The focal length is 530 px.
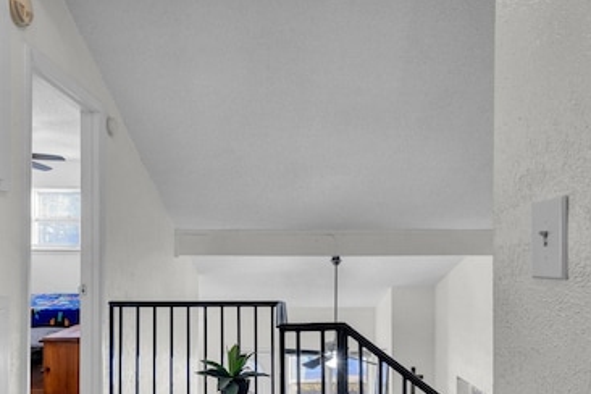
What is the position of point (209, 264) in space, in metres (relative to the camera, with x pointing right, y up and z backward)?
(-1.06, -0.83, -6.46)

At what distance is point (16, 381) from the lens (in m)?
2.23

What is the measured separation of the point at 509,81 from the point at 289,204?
4076 millimetres

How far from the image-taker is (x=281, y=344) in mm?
2404

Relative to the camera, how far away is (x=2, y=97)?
6.99 ft

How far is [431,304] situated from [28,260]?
7.07 metres

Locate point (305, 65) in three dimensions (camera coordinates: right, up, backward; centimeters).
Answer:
(7, 84, -360)

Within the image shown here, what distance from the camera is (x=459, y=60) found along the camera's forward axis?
358cm

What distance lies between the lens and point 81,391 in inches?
128

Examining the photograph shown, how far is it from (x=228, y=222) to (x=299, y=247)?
31.6 inches

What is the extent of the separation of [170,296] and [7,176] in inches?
123

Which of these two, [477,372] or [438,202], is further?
[477,372]

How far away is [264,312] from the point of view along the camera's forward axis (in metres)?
9.22

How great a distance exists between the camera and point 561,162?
2.76 ft

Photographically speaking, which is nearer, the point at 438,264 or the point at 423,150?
the point at 423,150

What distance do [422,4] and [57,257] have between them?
257 inches

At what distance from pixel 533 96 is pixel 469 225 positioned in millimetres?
4762

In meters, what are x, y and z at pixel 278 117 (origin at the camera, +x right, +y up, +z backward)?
(-0.13, 0.57, -3.99)

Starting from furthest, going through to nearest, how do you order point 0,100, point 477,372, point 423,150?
1. point 477,372
2. point 423,150
3. point 0,100

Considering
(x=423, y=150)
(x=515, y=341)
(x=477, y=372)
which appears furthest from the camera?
(x=477, y=372)

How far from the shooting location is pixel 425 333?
837 centimetres

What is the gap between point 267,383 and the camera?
32.4 feet

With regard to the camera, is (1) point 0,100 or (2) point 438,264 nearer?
(1) point 0,100
